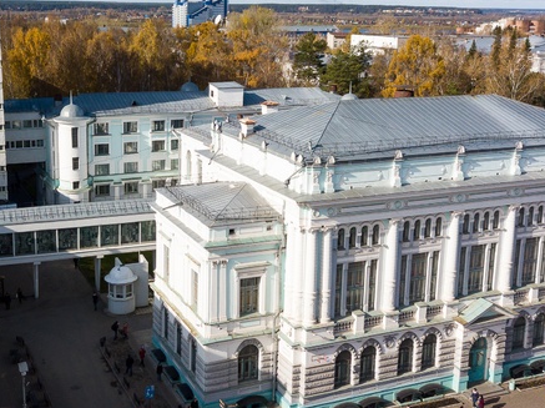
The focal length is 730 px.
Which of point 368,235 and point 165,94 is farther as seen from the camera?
point 165,94

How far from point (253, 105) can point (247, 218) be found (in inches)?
1312

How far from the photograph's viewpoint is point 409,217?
32958 millimetres

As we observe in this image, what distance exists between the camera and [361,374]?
34.4 metres

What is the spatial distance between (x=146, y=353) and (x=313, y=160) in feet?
50.2

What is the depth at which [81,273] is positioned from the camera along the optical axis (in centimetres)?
4966

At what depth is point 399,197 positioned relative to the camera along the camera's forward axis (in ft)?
105

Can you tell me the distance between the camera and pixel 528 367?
127ft

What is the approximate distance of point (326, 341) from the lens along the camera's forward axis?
3225 centimetres

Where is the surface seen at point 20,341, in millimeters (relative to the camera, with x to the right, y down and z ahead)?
(-13586, 7401, 38723)

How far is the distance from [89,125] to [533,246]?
35.0 m

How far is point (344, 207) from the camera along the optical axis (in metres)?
31.2

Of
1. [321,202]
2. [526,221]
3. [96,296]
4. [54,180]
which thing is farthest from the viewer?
[54,180]

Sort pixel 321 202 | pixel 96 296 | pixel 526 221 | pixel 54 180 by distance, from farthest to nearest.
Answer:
pixel 54 180, pixel 96 296, pixel 526 221, pixel 321 202

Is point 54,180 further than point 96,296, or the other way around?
point 54,180

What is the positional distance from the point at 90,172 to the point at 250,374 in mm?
29841

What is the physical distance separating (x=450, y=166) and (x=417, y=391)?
10814 mm

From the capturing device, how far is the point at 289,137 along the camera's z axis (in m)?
34.1

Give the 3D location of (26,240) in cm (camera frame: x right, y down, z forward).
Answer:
(-1472, 218, 4275)

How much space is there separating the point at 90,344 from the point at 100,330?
1957mm

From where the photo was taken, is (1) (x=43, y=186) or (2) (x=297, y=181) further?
(1) (x=43, y=186)

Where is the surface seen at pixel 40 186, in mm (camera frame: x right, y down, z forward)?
(-20624, -1532, 63294)

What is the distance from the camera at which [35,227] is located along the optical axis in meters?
42.6
